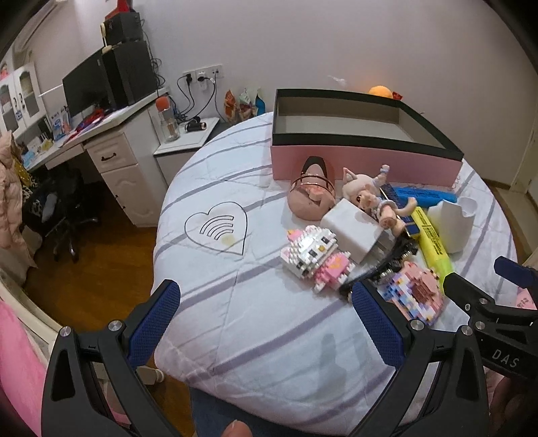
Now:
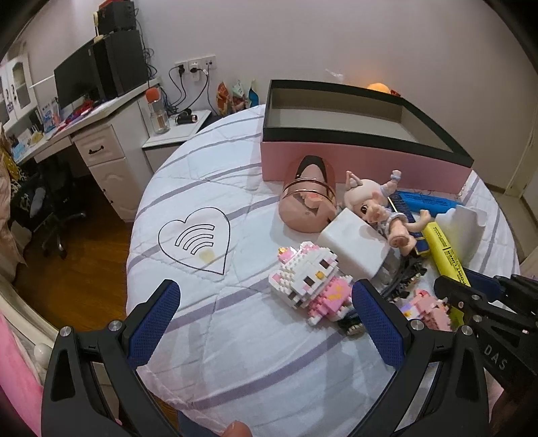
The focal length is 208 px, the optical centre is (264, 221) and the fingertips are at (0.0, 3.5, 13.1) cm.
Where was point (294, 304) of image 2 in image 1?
[301, 274]
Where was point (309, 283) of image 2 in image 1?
[313, 254]
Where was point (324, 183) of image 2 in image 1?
[324, 178]
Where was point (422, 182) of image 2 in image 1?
[416, 177]
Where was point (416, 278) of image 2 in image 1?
[407, 255]
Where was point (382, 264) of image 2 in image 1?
[375, 242]
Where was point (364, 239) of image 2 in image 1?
[360, 222]
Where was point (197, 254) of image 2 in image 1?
[220, 239]
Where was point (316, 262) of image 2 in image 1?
[318, 238]
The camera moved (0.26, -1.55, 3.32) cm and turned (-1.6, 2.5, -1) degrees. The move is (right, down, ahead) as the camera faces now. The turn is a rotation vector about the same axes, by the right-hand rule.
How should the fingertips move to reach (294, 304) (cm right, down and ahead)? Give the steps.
Same point in image 1: (301, 274)
Lens distortion: too large to triangulate
Depth by eye ~ 11.7 cm
Right of the camera ~ 1.8 cm
Down from the camera ~ 5.0 cm
Offset = (right, down, depth) - fingertips = (1.8, 5.0, 11.7) - (0.0, 3.5, 13.1) = (1.8, 1.5, -1.4) cm
Would the fingertips close on that exact spot? maybe
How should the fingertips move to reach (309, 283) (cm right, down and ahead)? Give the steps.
Same point in image 1: (313, 254)
Lens distortion: small
Without the rotation = (313, 254) rotated by (1.6, -2.5, 1) degrees = (303, 249)
Disparity in y = 249 - 283 = -34 px
Pixels from centre = 249 - 221 = 28 px
Depth = (focal length * move down - pixels from centre * move ahead) / disparity = (208 * (-1.55) - 28 * 3.32) / (-34) = (-322.4 - 92.96) / (-34) = -415.36 / (-34) = 12.2 cm
Right of the camera ~ 2.8 cm
Down from the camera ~ 3.8 cm
Offset = (right, down, depth) - fingertips = (2.8, 3.8, 12.2) - (0.0, 3.5, 13.1) = (2.8, 0.3, -0.9) cm
Would the fingertips close on that exact spot? maybe
